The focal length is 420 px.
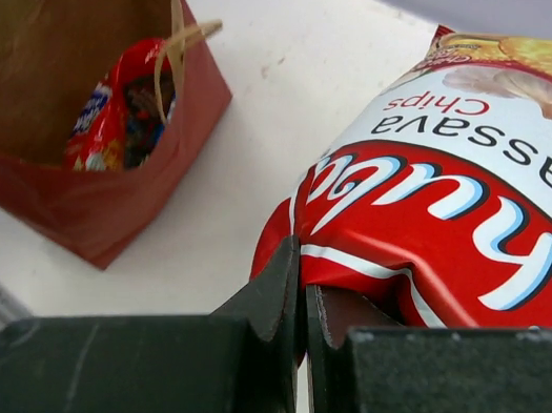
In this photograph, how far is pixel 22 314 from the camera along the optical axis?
52.7 centimetres

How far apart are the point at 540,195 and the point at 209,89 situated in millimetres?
462

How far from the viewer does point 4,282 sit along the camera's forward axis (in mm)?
548

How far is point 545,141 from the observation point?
0.12m

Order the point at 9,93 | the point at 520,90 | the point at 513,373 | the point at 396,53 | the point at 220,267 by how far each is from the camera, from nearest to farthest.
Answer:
the point at 513,373 → the point at 520,90 → the point at 9,93 → the point at 220,267 → the point at 396,53

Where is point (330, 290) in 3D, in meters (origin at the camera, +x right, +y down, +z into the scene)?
(0.013, 0.019, 0.094)

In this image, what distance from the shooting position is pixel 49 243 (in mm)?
565

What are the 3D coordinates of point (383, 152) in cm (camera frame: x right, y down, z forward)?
(3.4, -1.7, 12.9)

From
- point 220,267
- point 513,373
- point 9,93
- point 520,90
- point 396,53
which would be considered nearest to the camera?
point 513,373

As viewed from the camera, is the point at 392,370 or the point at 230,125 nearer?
the point at 392,370

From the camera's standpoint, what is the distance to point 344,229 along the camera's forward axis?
0.352ft

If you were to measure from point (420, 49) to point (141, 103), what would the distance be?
17.11 inches

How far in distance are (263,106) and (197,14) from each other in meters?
0.24

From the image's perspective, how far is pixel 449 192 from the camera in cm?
10.9

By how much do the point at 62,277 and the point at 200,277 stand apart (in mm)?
178

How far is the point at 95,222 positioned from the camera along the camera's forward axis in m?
0.41

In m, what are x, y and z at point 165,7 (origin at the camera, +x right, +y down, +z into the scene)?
(-0.138, -0.249, 0.520)

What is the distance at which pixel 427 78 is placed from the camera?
16.0cm

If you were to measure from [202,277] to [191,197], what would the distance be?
11.4cm

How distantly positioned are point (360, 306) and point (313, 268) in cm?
2.2

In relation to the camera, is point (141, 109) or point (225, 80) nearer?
point (141, 109)

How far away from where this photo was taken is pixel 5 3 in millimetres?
397

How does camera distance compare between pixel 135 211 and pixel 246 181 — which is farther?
pixel 246 181
